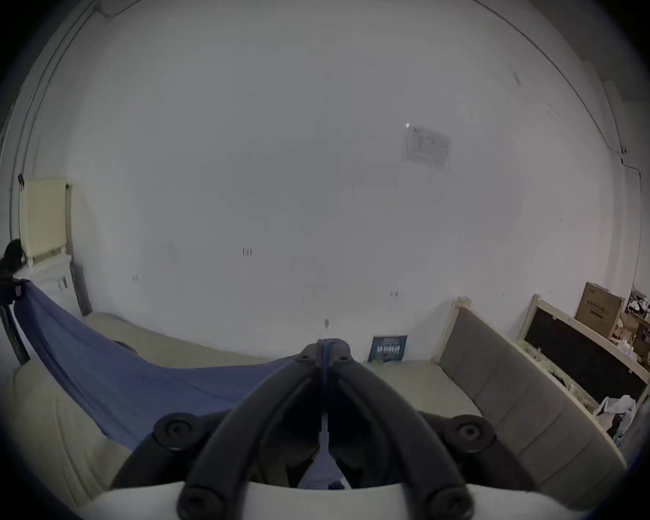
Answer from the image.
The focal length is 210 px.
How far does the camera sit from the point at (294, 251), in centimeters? 75.4 centimeters
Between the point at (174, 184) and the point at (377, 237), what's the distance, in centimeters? 84.1 centimeters
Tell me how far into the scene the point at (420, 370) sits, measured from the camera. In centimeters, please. 79.6 centimeters
